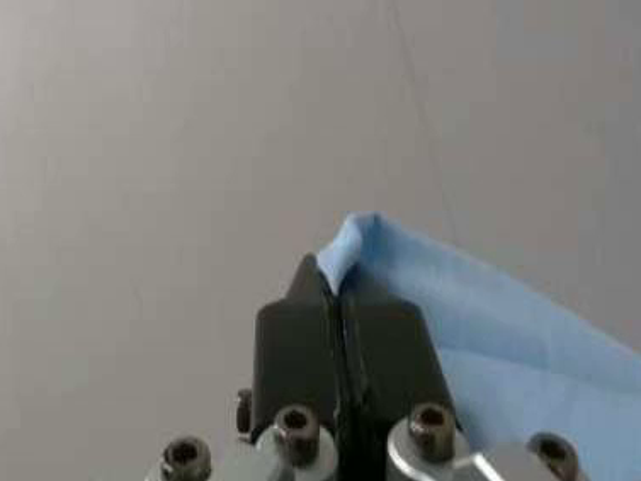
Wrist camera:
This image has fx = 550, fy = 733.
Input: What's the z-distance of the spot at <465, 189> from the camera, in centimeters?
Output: 52.2 cm.
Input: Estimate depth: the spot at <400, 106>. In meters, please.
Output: It's about 0.555 m away.
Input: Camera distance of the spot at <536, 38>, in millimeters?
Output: Roughly 470 mm from the viewpoint.
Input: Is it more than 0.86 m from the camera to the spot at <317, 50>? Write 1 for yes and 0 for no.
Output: 0
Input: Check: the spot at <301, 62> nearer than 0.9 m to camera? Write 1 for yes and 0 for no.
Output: 1
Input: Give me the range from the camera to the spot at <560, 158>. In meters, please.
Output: I'd estimate 0.467 m.
